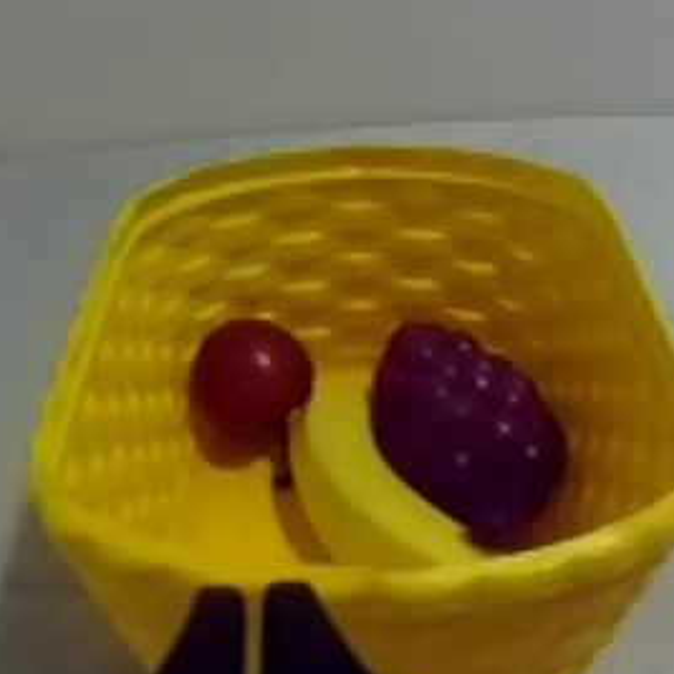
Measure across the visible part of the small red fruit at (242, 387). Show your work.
Actual size ≈ 5.0 cm
Edge pixels: (215, 428), (284, 328)
Size in pixels = √((284 - 215)² + (428 - 328)²) = 121 px
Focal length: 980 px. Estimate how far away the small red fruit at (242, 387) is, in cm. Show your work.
Distance = focal length × actual size / size in pixels = 980 × 5.0 / 121 = 40.5 cm
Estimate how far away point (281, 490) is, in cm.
39.7
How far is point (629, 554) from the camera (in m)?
0.21
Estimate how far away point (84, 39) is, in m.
0.69
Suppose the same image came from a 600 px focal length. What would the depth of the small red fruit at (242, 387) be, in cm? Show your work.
Distance = focal length × actual size / size in pixels = 600 × 5.0 / 121 = 24.8 cm
